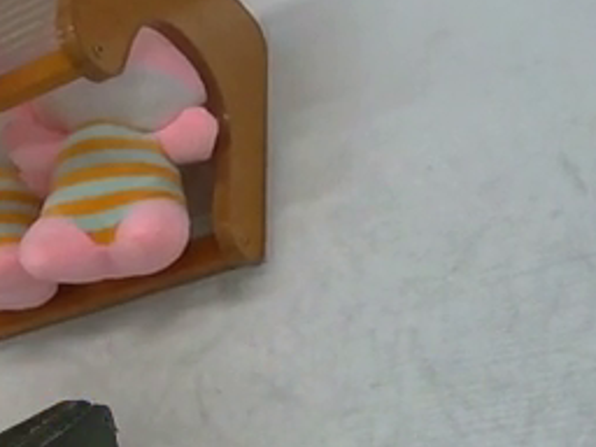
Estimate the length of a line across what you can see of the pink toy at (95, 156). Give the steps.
Real size ~ 11.9 cm
Opposite edges: (19, 164), (212, 146)
Size in the image = sqrt((212 - 19)**2 + (164 - 146)**2) = 194 px
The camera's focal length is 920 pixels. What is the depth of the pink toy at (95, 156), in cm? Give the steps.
Depth = focal length * real size / size in the image = 920 * 11.9 / 194 = 56.4 cm
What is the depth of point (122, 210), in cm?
50.7
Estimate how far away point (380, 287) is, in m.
0.505
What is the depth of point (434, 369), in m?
0.468
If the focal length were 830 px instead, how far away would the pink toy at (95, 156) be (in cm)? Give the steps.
Depth = focal length * real size / size in the image = 830 * 11.9 / 194 = 50.9 cm
